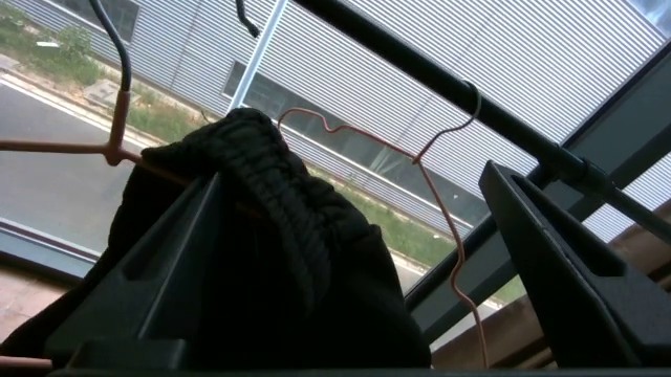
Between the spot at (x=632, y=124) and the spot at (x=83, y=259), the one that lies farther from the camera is the spot at (x=83, y=259).
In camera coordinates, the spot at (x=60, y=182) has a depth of 88.6 centimeters.
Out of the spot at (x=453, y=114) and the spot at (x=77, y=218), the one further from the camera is the spot at (x=77, y=218).
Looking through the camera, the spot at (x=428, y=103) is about 79.0 centimeters away.
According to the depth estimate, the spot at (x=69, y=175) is 87.5 centimeters from the camera.
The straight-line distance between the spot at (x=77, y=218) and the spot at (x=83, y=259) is 13.0 centimeters.
